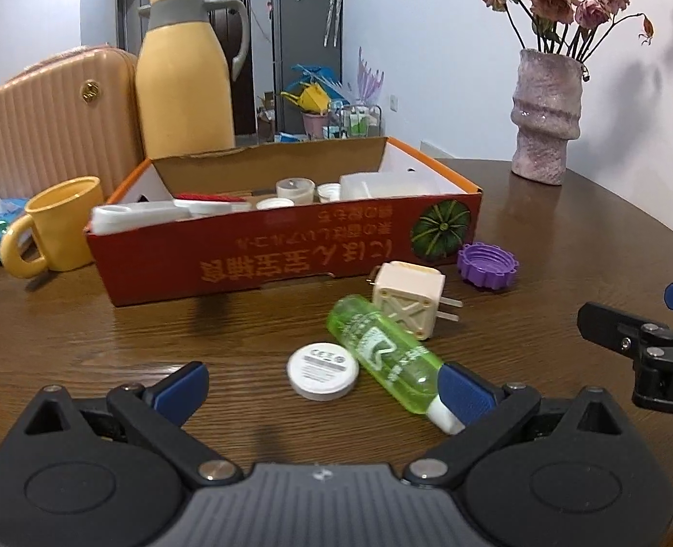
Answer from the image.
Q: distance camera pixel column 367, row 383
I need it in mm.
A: Around 210 millimetres
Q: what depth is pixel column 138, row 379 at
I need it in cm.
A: Around 20.2 centimetres
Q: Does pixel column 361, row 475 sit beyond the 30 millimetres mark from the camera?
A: Yes
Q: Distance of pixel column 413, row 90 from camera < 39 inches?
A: No
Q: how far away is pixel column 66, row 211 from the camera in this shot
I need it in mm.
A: Around 284 millimetres
